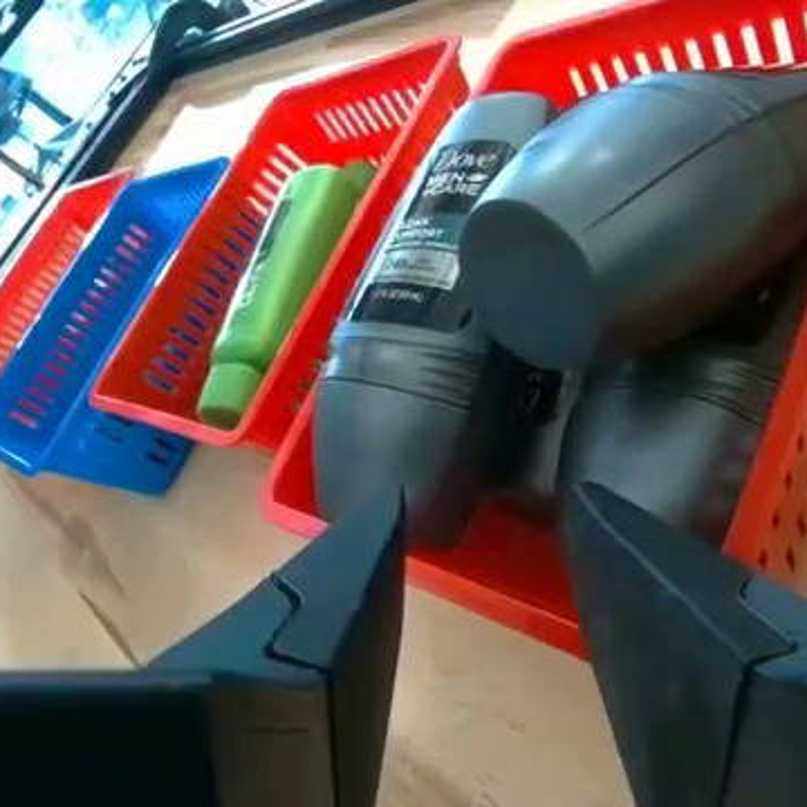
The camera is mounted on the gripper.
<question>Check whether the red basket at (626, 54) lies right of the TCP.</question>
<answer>Yep.</answer>
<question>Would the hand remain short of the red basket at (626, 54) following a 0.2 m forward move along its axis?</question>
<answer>Nope.</answer>
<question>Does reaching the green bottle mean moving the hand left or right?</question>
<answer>Left.</answer>
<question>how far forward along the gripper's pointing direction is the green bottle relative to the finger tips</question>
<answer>0.168 m.</answer>
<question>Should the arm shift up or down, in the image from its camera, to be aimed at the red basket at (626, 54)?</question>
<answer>Up.</answer>
